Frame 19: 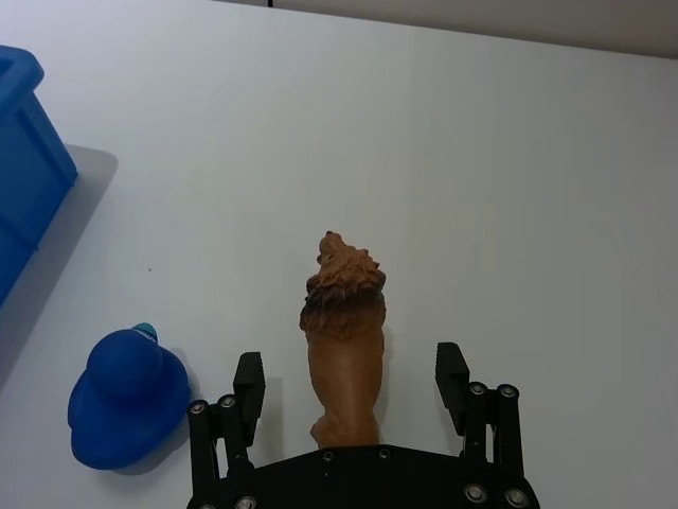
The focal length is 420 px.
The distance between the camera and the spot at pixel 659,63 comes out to 385 mm.
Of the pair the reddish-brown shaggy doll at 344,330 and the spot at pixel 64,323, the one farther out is the spot at pixel 64,323.
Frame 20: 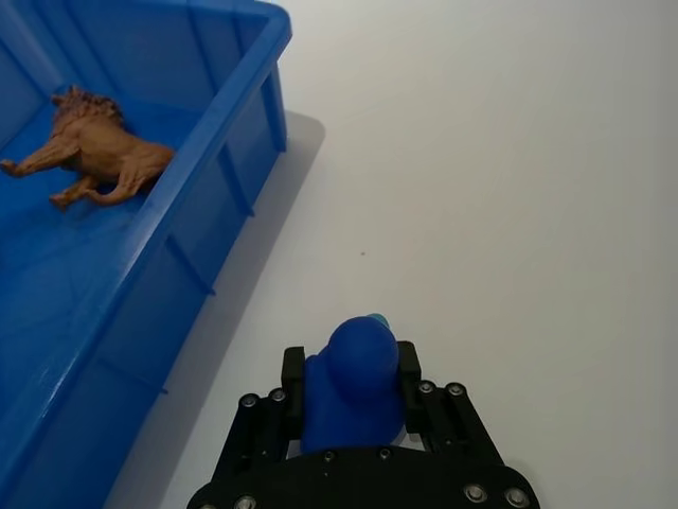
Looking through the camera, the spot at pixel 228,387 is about 177 mm away.
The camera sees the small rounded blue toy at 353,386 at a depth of 153 mm.
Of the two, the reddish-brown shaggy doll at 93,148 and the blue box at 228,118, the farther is the reddish-brown shaggy doll.
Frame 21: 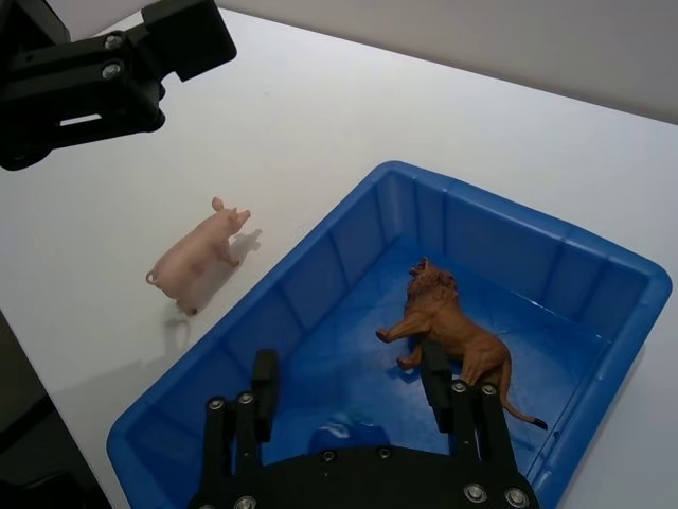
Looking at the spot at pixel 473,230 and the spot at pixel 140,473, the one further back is the spot at pixel 473,230.
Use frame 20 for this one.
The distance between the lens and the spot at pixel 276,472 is 108 mm.
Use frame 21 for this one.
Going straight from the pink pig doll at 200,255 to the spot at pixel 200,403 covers 116 mm.
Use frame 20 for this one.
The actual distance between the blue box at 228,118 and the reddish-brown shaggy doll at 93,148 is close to 93 mm.
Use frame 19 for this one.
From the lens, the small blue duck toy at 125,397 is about 154 mm away.
